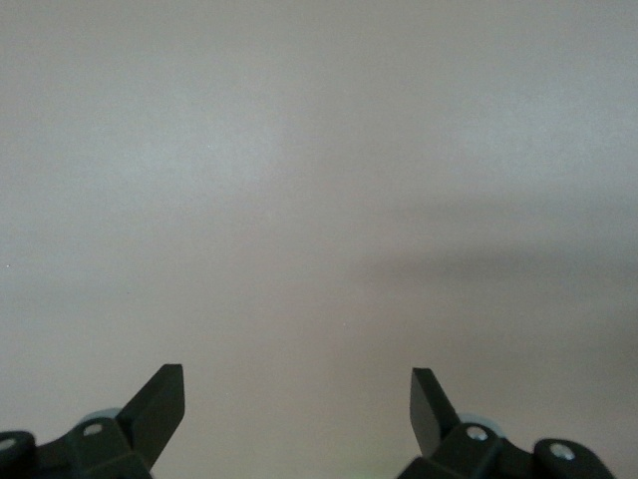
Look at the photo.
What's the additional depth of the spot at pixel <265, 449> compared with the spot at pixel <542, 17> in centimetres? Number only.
11.2
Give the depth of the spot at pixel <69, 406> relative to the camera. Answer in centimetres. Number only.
65.3
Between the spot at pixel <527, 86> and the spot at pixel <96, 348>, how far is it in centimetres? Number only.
79.2
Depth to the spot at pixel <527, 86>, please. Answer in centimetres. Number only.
56.1
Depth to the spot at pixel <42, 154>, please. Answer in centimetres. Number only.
58.9
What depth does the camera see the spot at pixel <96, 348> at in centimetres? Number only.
63.6
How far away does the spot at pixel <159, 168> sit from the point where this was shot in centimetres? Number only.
59.0
